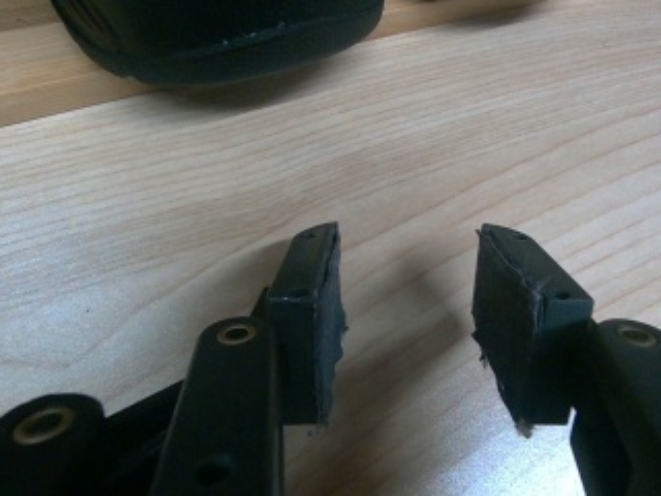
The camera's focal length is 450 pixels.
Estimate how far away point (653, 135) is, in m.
0.149
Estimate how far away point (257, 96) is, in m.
0.131
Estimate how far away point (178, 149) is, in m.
0.120
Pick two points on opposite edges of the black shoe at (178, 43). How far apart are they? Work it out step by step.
Physical span ≈ 6.9 cm
Endpoints: (77, 43), (358, 43)
Span in pixels = 358 - 77 = 281 px
